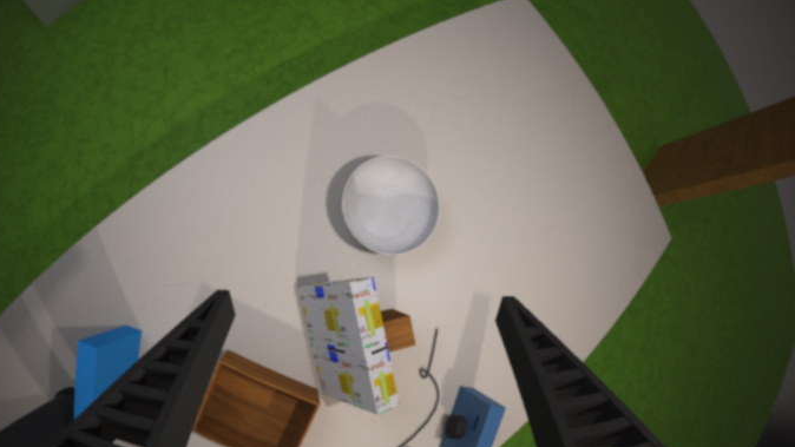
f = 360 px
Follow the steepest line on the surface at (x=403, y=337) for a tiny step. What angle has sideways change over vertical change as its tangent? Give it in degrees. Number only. 90
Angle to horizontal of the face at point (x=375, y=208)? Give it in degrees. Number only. 0
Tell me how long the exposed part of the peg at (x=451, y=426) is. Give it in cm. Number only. 1.7
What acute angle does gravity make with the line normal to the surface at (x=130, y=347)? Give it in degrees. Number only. 90
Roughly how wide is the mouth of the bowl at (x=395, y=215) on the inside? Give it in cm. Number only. 14.4
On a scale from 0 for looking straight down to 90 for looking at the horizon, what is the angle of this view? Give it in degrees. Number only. 17
